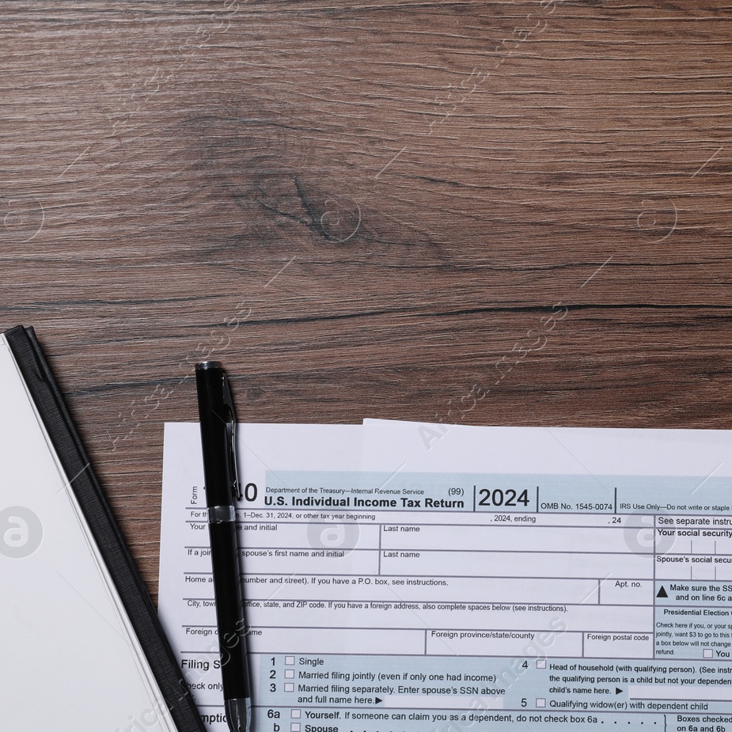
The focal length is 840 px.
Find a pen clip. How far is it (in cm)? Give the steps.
Location: (230, 440)
Endpoints: (226, 378), (236, 499)
Size in pixels = √((236 - 226)² + (499 - 378)²) = 121 px
True size ≈ 4.2 cm
Depth = focal length × true size / size in pixels = 840 × 4.2 / 121 = 29.2 cm
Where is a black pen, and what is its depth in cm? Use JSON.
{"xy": [225, 548], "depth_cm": 28.6}
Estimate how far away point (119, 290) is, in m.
0.30
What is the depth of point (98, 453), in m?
0.29
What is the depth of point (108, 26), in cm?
30.2
